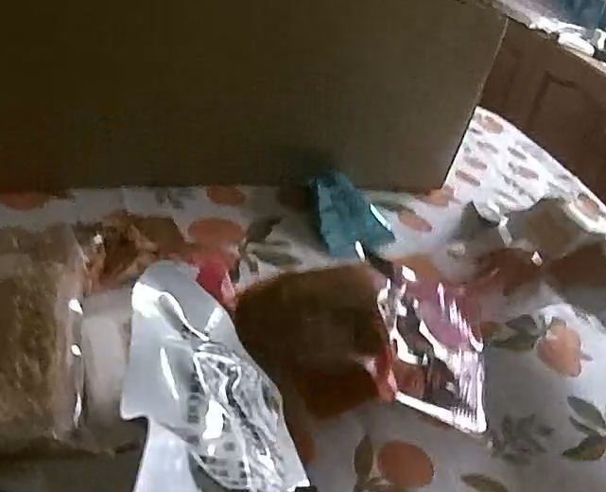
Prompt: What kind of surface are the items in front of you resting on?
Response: A white tablecloth with orange fruit and green leaves

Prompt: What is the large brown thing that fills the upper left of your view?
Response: It is a large piece of plain brown cardboard, likely the side of a box.

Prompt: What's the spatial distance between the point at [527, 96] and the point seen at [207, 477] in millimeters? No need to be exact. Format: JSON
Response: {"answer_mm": 1879}

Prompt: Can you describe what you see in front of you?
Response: I see a table with a patterned cloth, crowded with packaged items, including shiny plastic packets and a clear-wrapped brown package on the left. A large plain brown cardboard panel stands behind them, and a small teal packet lies near its base. The view is somewhat blurry, with brown wooden cabinetry in the upper right.

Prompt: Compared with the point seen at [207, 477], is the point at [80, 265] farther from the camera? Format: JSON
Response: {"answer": true}

